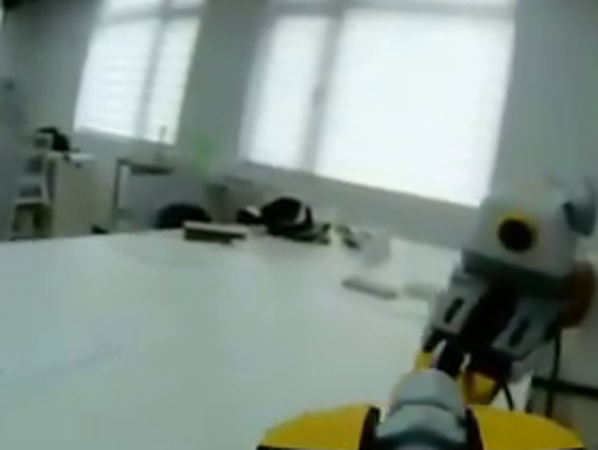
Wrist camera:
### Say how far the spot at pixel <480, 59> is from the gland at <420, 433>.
99.4 in

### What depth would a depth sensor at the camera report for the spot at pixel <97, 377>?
22.4 in

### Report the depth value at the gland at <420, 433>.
3.6 in

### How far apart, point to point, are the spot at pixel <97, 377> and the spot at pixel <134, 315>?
9.4 in

